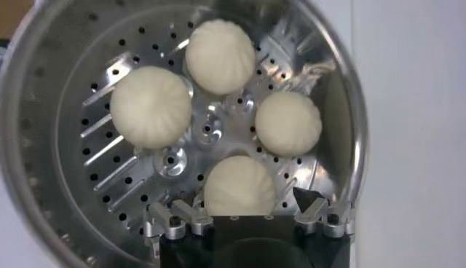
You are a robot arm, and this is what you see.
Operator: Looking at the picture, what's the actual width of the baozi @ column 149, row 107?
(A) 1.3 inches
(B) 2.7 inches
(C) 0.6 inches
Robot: (B)
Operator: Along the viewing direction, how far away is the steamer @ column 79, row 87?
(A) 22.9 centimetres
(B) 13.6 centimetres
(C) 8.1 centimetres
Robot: (A)
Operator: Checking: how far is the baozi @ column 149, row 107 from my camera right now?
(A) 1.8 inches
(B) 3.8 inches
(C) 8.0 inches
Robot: (C)
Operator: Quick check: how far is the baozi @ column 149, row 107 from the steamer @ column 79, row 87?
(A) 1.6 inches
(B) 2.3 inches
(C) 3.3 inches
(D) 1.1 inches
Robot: (C)
